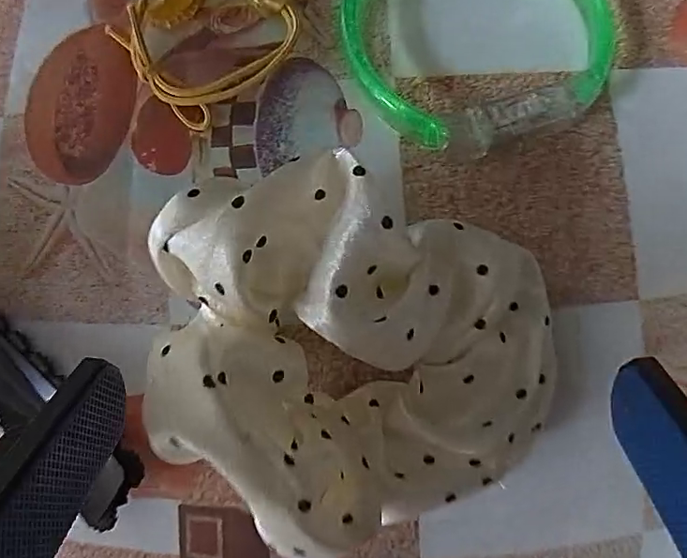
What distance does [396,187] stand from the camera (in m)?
0.150

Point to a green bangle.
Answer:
[476, 29]

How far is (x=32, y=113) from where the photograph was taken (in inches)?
6.38

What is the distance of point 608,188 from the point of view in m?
0.144

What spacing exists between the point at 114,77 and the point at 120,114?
0.013 meters

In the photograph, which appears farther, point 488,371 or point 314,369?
point 314,369

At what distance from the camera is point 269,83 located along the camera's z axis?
156mm

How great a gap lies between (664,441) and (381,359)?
56mm

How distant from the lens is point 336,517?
10.3 cm

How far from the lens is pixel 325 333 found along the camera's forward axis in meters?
0.107

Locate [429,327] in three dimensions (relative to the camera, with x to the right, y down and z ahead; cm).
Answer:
(1.7, 1.0, 11.6)

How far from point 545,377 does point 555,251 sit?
3.4cm

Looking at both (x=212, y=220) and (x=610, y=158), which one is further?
(x=610, y=158)

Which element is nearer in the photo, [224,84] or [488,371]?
[488,371]

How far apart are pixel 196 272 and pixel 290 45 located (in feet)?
0.249

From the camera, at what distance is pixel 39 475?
0.080m

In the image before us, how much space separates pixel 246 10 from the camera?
159 mm

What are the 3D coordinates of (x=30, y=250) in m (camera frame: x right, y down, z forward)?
(-0.095, -0.006, 0.158)

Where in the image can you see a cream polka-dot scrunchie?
(345, 338)
